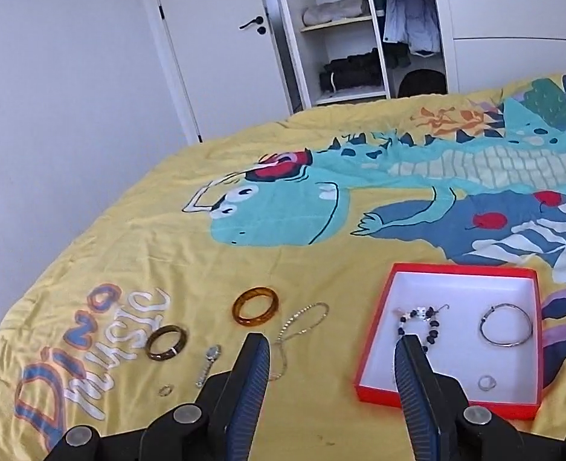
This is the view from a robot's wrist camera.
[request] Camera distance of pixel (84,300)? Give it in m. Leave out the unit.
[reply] 0.742
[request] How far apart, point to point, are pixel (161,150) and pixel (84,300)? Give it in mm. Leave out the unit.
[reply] 1912
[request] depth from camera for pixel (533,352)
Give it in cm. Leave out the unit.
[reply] 34.8
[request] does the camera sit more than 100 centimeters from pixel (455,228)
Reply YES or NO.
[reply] NO
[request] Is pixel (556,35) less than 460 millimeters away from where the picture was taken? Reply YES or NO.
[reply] NO
